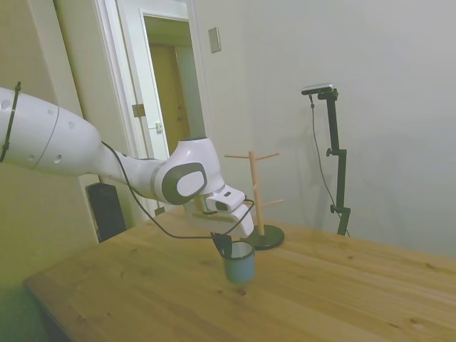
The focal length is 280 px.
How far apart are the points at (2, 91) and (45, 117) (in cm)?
6.0
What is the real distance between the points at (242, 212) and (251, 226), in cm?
4.4
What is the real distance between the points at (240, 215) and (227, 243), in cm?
12.4
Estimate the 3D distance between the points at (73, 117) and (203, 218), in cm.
39.5
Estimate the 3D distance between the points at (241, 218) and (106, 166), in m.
0.316
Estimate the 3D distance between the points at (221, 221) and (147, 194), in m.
0.189
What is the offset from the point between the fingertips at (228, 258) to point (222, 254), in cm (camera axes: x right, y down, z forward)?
-1.5, -1.3, -1.1
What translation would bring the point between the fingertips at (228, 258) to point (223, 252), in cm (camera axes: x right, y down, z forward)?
-1.3, -2.0, -1.5
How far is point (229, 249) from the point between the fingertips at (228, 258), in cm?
3.6
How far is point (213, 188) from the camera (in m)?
0.657
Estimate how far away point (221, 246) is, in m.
0.745
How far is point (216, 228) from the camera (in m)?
0.714
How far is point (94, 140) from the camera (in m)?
0.469
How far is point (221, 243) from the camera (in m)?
0.743
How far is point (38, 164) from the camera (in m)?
0.425
